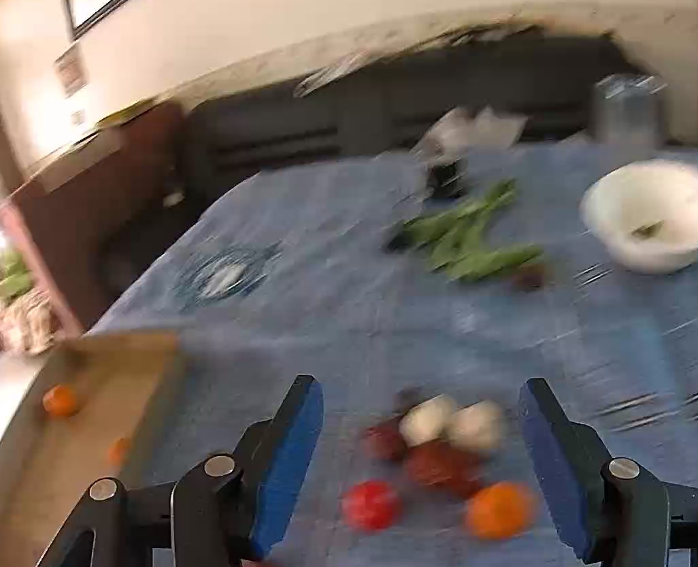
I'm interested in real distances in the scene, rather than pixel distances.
- measured distance the point at (525, 342) to the point at (385, 87): 1.205 m.
- measured distance the point at (251, 385) to the point at (374, 484): 0.168 m.
- measured distance the point at (201, 203) to the point at (390, 119): 0.907 m.
- depth to the point at (385, 87): 1.287 m.
- depth reading for the point at (525, 342): 0.307 m.
- camera range to the point at (390, 119): 1.311 m.
- sensor-to-point at (608, 50) distance: 0.960 m.
